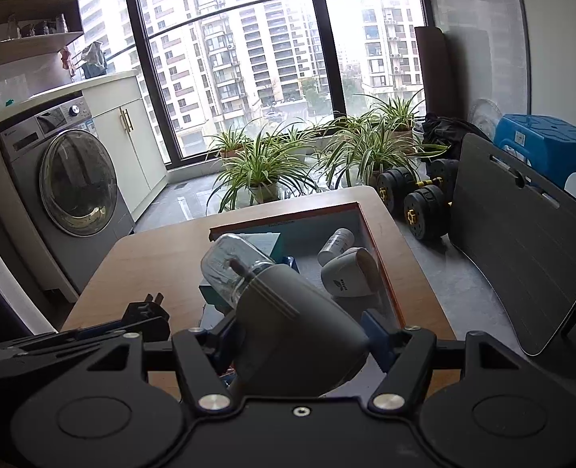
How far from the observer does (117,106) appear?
1397 mm

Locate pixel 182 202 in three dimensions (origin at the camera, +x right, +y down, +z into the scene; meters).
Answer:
(-0.613, -0.186, 1.665)

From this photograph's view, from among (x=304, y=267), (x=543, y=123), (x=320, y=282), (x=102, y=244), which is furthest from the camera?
(x=102, y=244)

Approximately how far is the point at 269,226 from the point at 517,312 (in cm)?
62.4

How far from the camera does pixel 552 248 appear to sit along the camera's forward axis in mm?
430

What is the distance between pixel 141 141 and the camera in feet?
5.410

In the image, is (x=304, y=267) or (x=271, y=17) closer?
(x=304, y=267)

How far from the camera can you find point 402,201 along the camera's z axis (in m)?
1.013

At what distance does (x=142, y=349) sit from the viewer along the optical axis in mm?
79

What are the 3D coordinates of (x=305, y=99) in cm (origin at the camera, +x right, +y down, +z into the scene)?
(10.2, -85.1, 176.3)

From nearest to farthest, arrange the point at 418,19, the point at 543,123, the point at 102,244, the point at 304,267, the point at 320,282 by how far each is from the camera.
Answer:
the point at 320,282
the point at 304,267
the point at 543,123
the point at 102,244
the point at 418,19

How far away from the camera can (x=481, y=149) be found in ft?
2.176

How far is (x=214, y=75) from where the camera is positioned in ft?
5.519

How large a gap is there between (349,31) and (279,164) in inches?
40.99

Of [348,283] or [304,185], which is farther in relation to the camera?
[304,185]

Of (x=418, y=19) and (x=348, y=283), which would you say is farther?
(x=418, y=19)

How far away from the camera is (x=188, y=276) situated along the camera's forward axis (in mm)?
429

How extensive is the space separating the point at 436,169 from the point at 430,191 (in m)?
0.290

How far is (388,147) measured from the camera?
1.190 meters

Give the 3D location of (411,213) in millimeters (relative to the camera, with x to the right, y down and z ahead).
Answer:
(399, -68, 910)

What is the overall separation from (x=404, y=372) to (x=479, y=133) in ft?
4.537

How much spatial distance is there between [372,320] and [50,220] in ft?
4.028

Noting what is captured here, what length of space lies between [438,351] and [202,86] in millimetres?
2017
